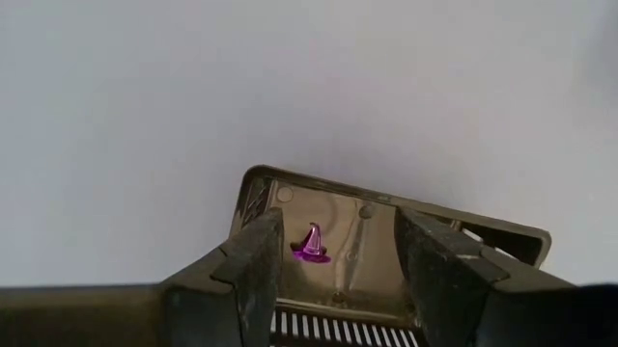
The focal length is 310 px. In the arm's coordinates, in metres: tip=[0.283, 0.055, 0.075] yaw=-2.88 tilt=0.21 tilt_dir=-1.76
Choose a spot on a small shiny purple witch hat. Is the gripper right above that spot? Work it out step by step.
Small shiny purple witch hat: pixel (310, 251)
Where the gripper would land: (314, 184)
Gap right in the picture ≈ -0.004 m
Gap up in the picture ≈ -0.040 m
Picture right, in the arm's axes = (cos(yaw), sin(yaw)) = (cos(-2.88), sin(-2.88)) = (-0.966, -0.259)
Picture up, in the arm's axes = (-sin(yaw), cos(yaw)) = (0.259, -0.966)
Move = gap right × picture right + gap up × picture up = -0.004 × (-0.966, -0.259) + (-0.040) × (0.259, -0.966) = (-0.006, 0.040) m
Target = tip + move = (0.283, 0.055) + (-0.006, 0.040) = (0.277, 0.095) m
Distance to move = √((-0.006)² + 0.040²) = 0.040 m
Lined up (within 0.02 m)? 0.040 ≥ 0.02, so no
